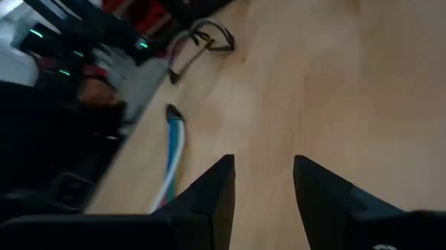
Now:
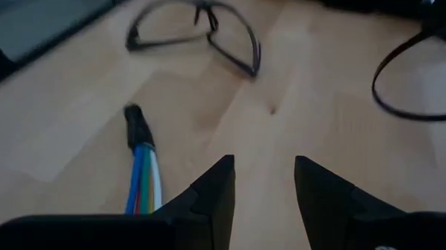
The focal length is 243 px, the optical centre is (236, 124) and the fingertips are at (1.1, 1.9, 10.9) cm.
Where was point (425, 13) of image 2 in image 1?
out of view
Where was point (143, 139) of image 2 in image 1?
[175, 116]
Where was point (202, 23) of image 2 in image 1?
[202, 42]
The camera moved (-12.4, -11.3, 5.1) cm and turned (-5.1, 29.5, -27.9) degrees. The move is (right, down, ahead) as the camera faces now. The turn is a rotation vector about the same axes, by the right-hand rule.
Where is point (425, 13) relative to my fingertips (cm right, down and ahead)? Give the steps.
Same point in image 1: out of view, so can't triangulate
Depth by eye ~ 13.9 cm
Right of the camera ~ 11.0 cm
Down from the camera ~ -6.5 cm
From the fingertips = (right, down, depth) - fingertips = (11.0, -6.5, 13.9) - (1.1, 1.9, 10.9) = (9.9, -8.4, 3.0) cm
Is that point where the fingertips would close? no
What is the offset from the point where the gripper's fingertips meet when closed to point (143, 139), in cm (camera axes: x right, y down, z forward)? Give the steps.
Same point in image 1: (175, 116)
Lens distortion: small
With the camera's turn undone = (175, 116) rotated by (5.1, -29.5, 27.9) degrees = (32, 14)
Parallax in y = 14 - 139 = -125 px
Pixels from centre = 14 - 124 = -110 px
Depth = (focal length * move down - pixels from centre * move ahead) / parallax = (243 * (-11.3) - (-110) * 5.1) / (-125) = (-2745.9 - (-561)) / (-125) = -2184.9 / (-125) = 17.5 cm
Right of the camera = (x - centre x) * depth / focal length = (143 - 236) * 17.5 / 243 = -6.7 cm
Down from the camera = (y - centre y) * depth / focal length = (139 - 124) * 17.5 / 243 = 1.1 cm
From the fingertips = (right, down, depth) - fingertips = (-6.7, 1.1, 17.5) - (1.1, 1.9, 10.9) = (-7.8, -0.8, 6.6) cm
Is that point where the fingertips would close? no
